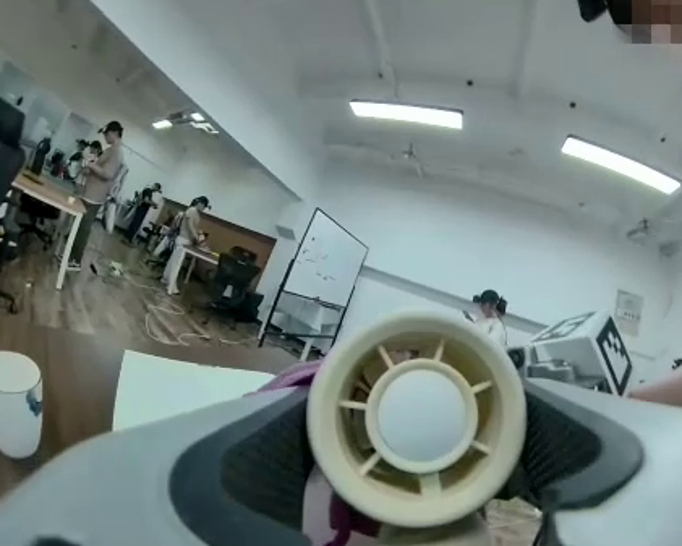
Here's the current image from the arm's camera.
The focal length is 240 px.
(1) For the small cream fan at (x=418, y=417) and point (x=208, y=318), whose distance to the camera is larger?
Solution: point (x=208, y=318)
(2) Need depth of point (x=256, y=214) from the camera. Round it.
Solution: about 423 cm
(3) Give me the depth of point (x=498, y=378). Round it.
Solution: about 8 cm
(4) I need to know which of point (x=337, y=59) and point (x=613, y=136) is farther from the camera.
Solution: point (x=337, y=59)
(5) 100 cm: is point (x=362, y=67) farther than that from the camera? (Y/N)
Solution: Y
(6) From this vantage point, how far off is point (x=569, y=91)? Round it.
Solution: about 128 cm
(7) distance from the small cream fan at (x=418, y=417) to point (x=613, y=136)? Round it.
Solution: about 324 cm
